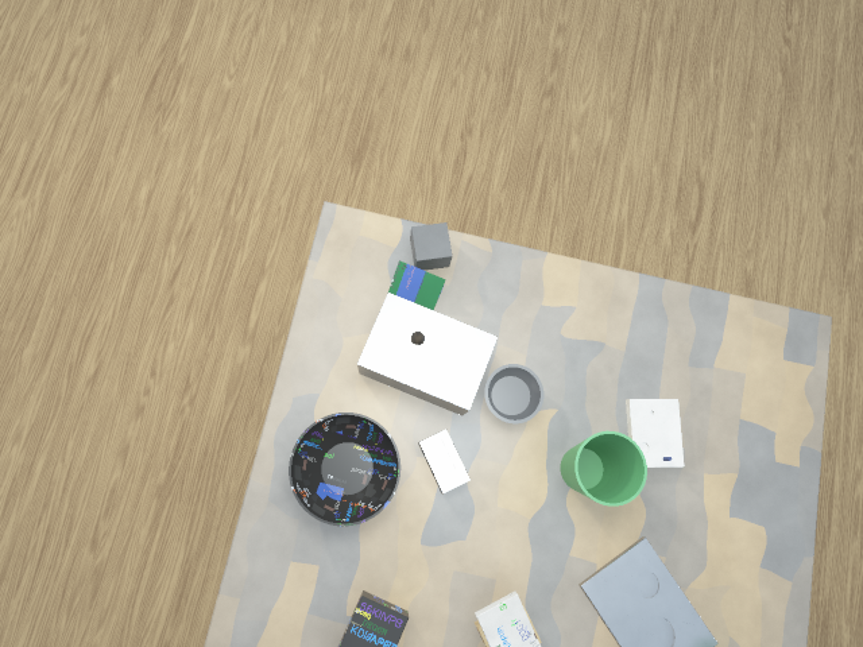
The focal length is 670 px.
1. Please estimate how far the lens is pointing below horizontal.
77°
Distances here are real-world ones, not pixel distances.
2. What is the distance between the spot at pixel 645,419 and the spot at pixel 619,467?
8 cm
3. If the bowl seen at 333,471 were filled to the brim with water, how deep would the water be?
5 cm
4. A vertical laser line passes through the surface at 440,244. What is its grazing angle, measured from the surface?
90°
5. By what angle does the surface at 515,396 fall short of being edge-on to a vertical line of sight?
90°
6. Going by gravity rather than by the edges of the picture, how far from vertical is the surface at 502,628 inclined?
75°
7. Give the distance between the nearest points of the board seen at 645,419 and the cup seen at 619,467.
3 cm
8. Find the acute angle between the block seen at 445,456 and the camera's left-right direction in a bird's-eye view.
64°
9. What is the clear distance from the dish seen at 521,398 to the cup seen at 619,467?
6 cm
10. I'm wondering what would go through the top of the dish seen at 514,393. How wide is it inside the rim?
6 cm
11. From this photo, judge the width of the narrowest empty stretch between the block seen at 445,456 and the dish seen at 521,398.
5 cm
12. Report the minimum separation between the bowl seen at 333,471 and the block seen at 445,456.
3 cm
